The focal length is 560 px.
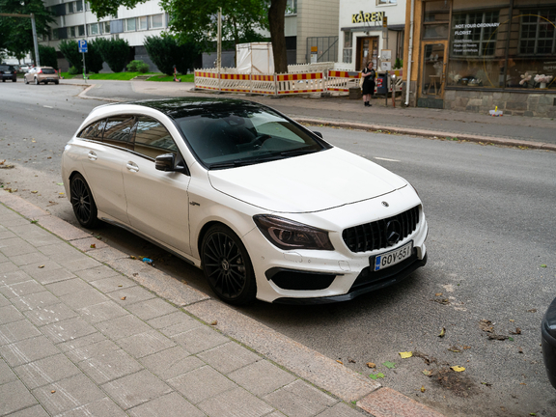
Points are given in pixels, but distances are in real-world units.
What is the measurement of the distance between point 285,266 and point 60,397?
173 cm

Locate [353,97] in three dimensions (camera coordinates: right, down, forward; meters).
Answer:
(3.51, -5.12, 25.79)

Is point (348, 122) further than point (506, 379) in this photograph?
Yes

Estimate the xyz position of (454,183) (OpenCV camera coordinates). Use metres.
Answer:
(2.83, -0.39, 8.95)

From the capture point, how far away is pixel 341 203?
4.31 metres

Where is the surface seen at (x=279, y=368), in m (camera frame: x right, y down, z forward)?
(0.01, 0.97, 3.39)

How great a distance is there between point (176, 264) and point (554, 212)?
485 centimetres

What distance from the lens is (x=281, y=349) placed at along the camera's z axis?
12.2 ft

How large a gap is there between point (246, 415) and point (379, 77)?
932 inches

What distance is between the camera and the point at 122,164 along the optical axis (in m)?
5.77

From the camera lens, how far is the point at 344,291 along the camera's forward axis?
13.7 feet

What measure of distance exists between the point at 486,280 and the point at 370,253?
1489mm

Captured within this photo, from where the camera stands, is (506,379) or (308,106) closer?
(506,379)

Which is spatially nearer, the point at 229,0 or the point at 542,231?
the point at 542,231

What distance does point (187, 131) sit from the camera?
5.22m

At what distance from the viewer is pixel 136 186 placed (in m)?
5.54

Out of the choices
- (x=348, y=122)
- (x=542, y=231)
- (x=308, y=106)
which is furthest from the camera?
(x=308, y=106)

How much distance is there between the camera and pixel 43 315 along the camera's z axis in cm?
410

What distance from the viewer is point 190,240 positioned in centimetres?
490

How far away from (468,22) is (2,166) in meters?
16.0

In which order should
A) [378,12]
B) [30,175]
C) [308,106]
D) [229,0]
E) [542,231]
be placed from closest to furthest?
[542,231]
[30,175]
[308,106]
[229,0]
[378,12]

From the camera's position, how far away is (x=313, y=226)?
4.10 m

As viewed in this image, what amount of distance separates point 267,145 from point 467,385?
9.45 feet
